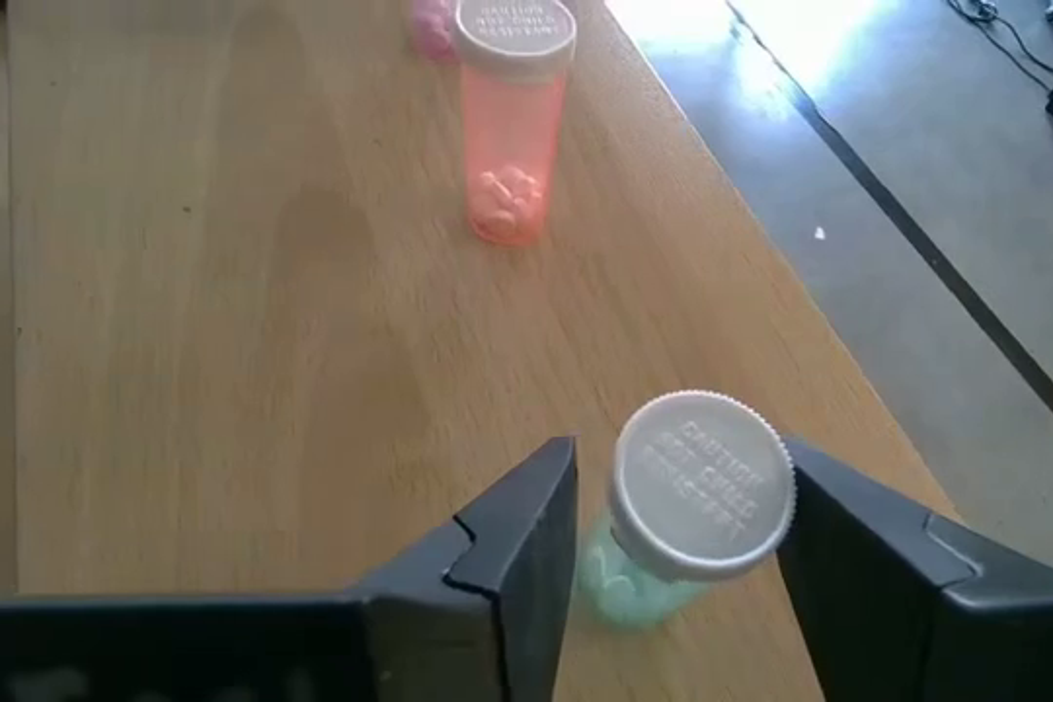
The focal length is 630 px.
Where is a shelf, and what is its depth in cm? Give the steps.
Position in the image: (217, 293)
Opposite edges: (18, 297), (802, 286)
Span in the image = sqrt((802 - 18)**2 + (297 - 286)**2) = 784 px
Actual span ~ 20.6 cm
Distance from the camera = focal length * actual span / span in the image = 630 * 20.6 / 784 = 16.6 cm
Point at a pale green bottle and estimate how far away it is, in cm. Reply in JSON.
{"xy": [681, 511], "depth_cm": 8.2}
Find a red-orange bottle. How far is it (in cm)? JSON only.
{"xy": [511, 119], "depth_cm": 14.7}
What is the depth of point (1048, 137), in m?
2.115
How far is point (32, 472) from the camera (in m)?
0.128
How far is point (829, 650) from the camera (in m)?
0.082
